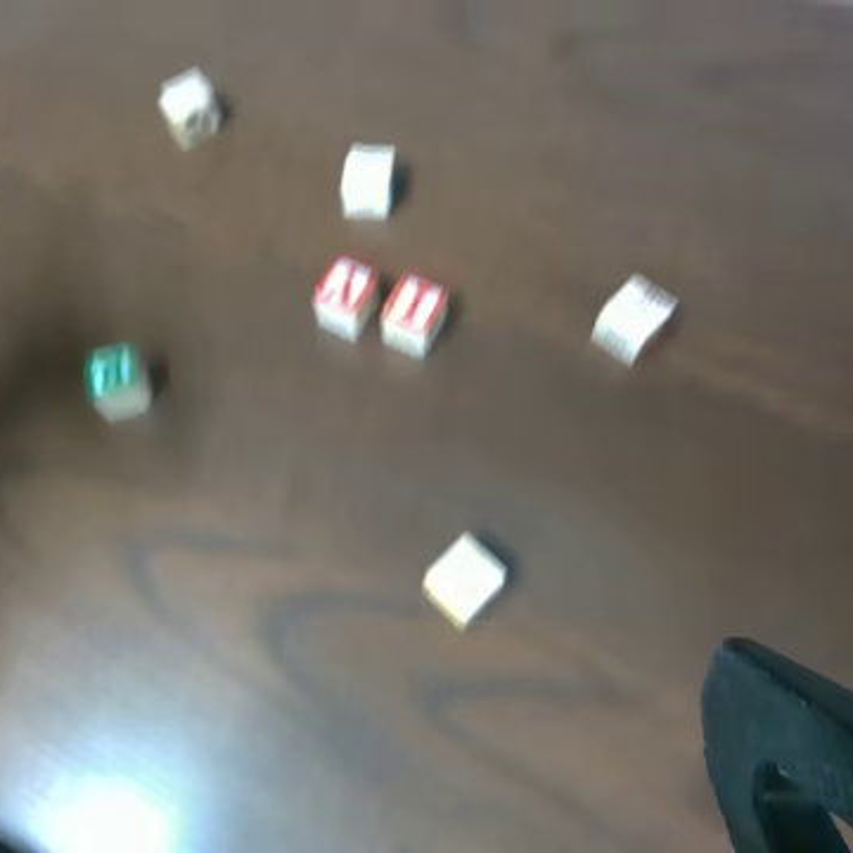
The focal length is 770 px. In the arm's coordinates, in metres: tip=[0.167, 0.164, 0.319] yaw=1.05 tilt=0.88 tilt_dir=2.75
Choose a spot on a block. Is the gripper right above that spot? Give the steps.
Block: pixel (463, 579)
Going straight down, the gripper lands at: (416, 767)
Error right in the picture ≈ 0.029 m
Error up in the picture ≈ 0.089 m
Picture right, in the arm's axes = (cos(yaw), sin(yaw)) = (cos(1.05), sin(1.05)) = (0.498, 0.867)
Picture up, in the arm's axes = (-sin(yaw), cos(yaw)) = (-0.867, 0.498)
Move = error right × picture right + error up × picture up = 0.029 × (0.498, 0.867) + 0.089 × (-0.867, 0.498) = (-0.063, 0.069) m
Target = tip + move = (0.167, 0.164) + (-0.063, 0.069) = (0.104, 0.233) m
Distance to move = √((-0.063)² + 0.069²) = 0.093 m
Lined up (within 0.02 m)? 0.093 ≥ 0.02, so no
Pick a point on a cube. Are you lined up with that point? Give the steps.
Cube: pixel (349, 285)
Going straight down, the gripper lands at: (416, 767)
Error right in the picture ≈ -0.027 m
Error up in the picture ≈ 0.272 m
Picture right, in the arm's axes = (cos(yaw), sin(yaw)) = (cos(1.05), sin(1.05)) = (0.498, 0.867)
Picture up, in the arm's axes = (-sin(yaw), cos(yaw)) = (-0.867, 0.498)
Move = error right × picture right + error up × picture up = -0.027 × (0.498, 0.867) + 0.272 × (-0.867, 0.498) = (-0.249, 0.112) m
Target = tip + move = (0.167, 0.164) + (-0.249, 0.112) = (-0.082, 0.276) m
Distance to move = √((-0.249)² + 0.112²) = 0.273 m
Lined up (within 0.02 m)? 0.273 ≥ 0.02, so no
